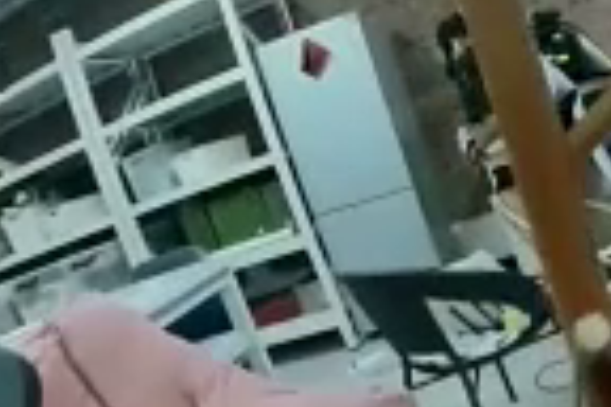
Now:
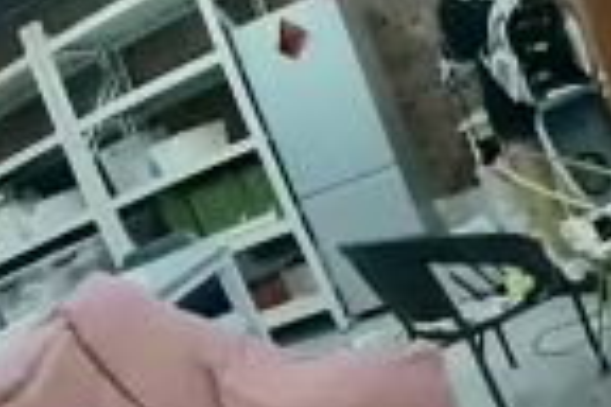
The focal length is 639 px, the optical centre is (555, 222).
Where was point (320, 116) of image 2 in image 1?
[339, 136]
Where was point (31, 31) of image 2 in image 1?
[62, 37]
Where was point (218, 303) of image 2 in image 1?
[217, 321]
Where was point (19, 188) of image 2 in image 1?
[42, 189]
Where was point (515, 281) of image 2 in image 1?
[512, 319]
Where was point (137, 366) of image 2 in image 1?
[123, 388]
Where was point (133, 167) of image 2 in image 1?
[155, 176]
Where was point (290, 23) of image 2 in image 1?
[314, 43]
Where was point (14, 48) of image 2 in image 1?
[45, 53]
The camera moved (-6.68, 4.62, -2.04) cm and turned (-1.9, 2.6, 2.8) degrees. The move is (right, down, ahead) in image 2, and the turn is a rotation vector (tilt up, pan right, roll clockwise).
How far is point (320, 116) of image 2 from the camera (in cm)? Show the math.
Match in image 1: (339, 136)
Lens distortion: too large to triangulate
Estimated depth ≈ 268.7 cm
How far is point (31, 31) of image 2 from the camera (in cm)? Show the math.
Match in image 1: (62, 37)
Lens distortion: too large to triangulate
Estimated depth ≈ 248.1 cm
